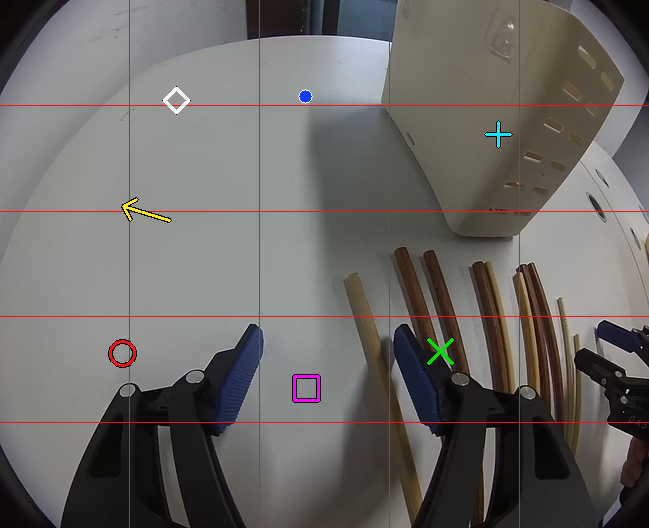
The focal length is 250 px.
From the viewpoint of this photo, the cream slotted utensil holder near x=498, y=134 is 8.8 cm away.
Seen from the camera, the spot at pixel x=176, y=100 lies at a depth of 24.4 cm.
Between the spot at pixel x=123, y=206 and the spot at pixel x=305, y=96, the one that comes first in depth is the spot at pixel x=123, y=206.
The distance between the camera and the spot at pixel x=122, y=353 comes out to 10.1 cm.
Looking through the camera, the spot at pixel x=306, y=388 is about 10.6 cm away.
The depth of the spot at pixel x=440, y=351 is 11.8 cm.
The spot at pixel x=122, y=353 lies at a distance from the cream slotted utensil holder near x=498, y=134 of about 23.3 cm.
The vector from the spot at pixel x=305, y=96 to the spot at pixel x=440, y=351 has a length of 28.5 cm.
